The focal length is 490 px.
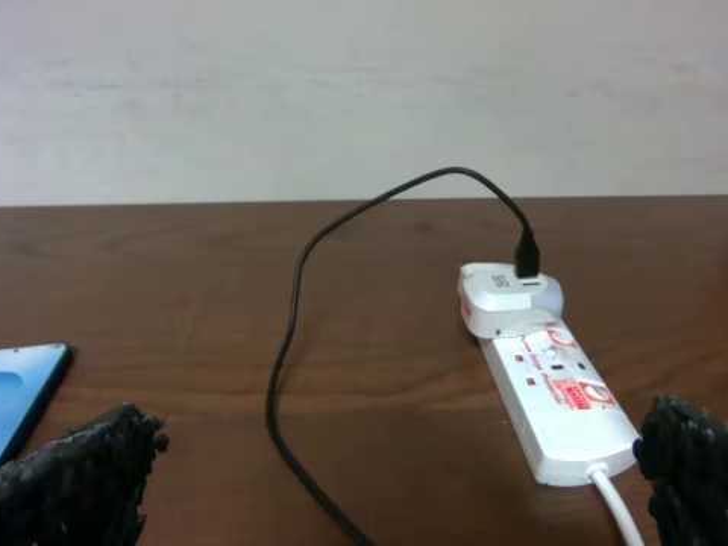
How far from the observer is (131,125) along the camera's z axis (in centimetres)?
55.4

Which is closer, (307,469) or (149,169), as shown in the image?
(307,469)

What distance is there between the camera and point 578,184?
2.020 ft

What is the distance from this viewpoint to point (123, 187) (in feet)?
1.932

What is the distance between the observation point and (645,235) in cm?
53.2

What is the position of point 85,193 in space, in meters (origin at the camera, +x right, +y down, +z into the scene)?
(-0.327, -0.094, 0.592)

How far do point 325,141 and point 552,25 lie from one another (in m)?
0.280

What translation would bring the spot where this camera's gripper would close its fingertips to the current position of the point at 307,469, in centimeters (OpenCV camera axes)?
(-3.7, 7.9, 19.1)

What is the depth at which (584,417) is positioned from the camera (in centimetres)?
28.5

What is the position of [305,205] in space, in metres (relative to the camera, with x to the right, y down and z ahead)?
(-0.069, -0.081, 0.595)

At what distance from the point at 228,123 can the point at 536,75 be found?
351mm

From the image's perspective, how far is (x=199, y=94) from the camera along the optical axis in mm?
540

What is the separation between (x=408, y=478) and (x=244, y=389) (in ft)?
0.423

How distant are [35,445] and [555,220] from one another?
52.1cm

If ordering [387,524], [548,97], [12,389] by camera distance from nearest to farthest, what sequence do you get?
[387,524] < [12,389] < [548,97]

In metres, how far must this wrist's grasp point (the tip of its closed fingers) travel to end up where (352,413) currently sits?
0.234

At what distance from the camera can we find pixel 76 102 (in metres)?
0.540

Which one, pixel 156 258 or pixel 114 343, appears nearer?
pixel 114 343

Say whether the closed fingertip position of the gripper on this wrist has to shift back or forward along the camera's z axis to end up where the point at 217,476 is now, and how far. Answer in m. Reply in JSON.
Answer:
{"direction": "forward", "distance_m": 0.187}

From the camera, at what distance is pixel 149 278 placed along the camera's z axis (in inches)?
18.11

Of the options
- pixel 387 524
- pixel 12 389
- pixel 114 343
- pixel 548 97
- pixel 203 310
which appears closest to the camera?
pixel 387 524

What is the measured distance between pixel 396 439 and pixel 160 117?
443 mm

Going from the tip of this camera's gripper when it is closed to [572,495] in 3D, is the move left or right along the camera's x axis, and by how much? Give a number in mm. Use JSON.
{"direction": "right", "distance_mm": 112}

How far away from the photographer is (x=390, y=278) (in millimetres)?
461

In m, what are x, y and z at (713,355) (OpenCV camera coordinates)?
(0.269, 0.064, 0.364)

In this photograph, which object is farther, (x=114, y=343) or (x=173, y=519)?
(x=114, y=343)

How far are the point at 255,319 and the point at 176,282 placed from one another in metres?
0.096
